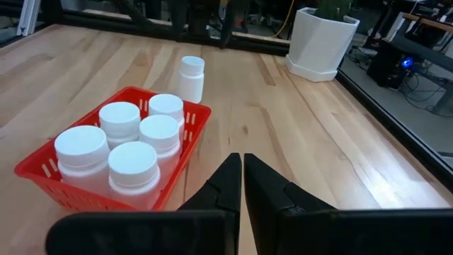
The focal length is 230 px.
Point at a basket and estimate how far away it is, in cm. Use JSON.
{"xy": [37, 168], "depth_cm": 17.9}
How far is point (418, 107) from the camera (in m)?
2.67
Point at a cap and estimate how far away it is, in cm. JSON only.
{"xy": [132, 158], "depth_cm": 17.7}
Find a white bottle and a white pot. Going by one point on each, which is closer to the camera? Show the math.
White bottle: at (134, 177), depth: about 16.6 cm
White pot: at (321, 37), depth: about 49.3 cm
Depths: 16.6 < 49.3
Closer: white bottle
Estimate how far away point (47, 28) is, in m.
0.55
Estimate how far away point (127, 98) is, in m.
0.28
